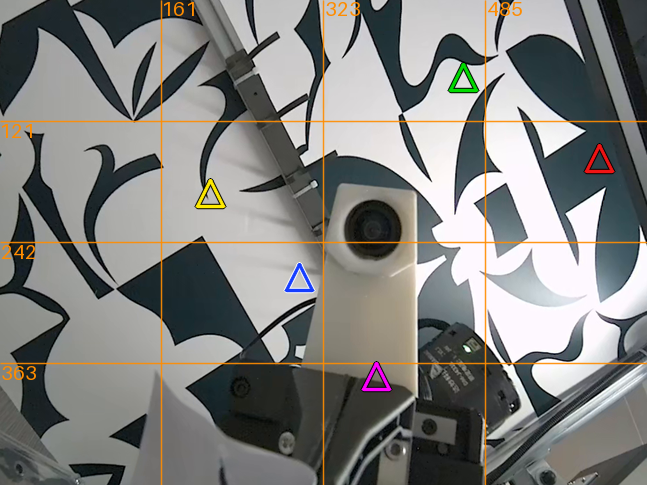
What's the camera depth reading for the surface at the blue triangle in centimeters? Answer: Roughly 68.7 cm from the viewpoint.
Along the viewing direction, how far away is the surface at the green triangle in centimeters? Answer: Around 72.4 cm.
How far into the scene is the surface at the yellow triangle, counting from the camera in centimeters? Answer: The camera is 64.7 cm from the surface at the yellow triangle.
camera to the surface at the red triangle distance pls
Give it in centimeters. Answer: The camera is 78.7 cm from the surface at the red triangle.
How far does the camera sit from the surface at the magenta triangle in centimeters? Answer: It's roughly 18.0 cm from the lens.
